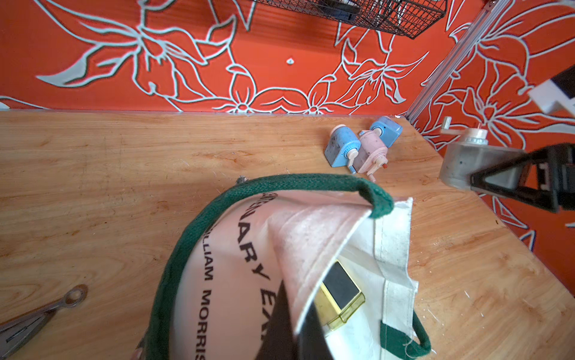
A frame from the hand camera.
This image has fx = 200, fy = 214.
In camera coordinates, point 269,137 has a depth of 52.4 centimeters.
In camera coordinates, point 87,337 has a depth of 23.3 centimeters.
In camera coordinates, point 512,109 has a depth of 57.4 centimeters.
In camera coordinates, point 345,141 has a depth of 46.5 centimeters.
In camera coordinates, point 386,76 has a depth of 66.2 centimeters.
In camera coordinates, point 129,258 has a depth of 28.9 centimeters.
